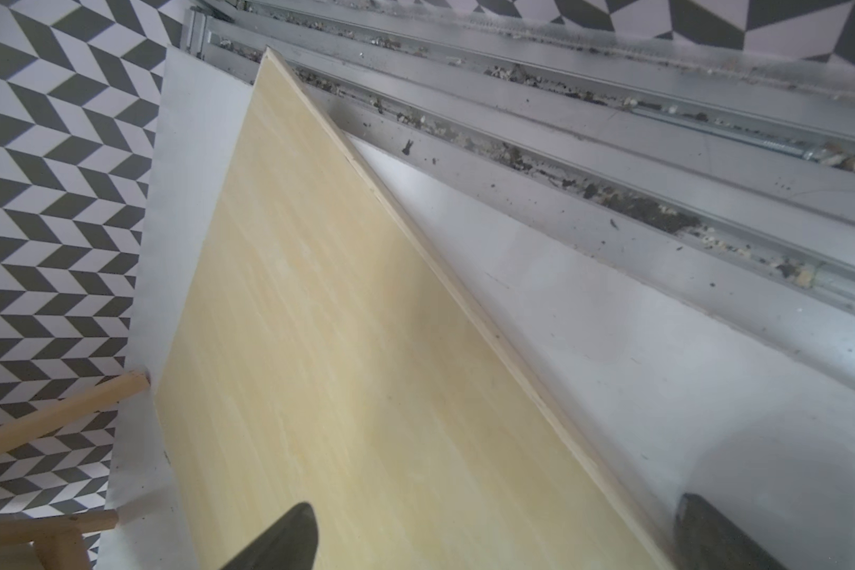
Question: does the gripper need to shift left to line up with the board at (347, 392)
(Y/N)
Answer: Y

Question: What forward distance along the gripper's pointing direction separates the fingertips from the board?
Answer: approximately 6.7 centimeters

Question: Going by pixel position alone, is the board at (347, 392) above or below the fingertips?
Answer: above

